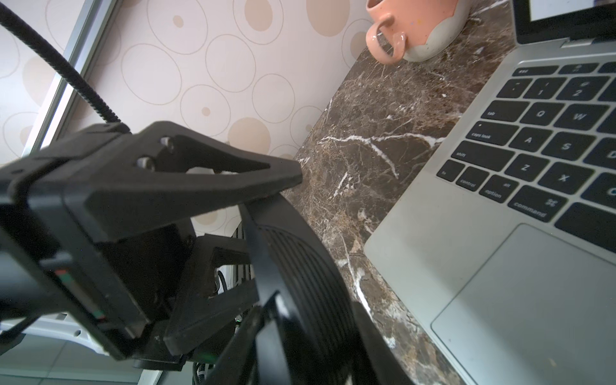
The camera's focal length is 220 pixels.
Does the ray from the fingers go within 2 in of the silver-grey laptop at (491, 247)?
nope
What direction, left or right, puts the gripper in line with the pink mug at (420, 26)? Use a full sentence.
Relative to my fingers, the pink mug at (420, 26) is on my right.
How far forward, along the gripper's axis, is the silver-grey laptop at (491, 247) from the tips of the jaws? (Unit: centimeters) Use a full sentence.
Measured along the approach axis, the fingertips are short of the silver-grey laptop at (491, 247) by 4.7 cm.
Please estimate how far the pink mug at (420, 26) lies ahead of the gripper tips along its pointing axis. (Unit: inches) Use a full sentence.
Counting only the direction the gripper points, the pink mug at (420, 26) is ahead of the jaw tips by 9.1 in.
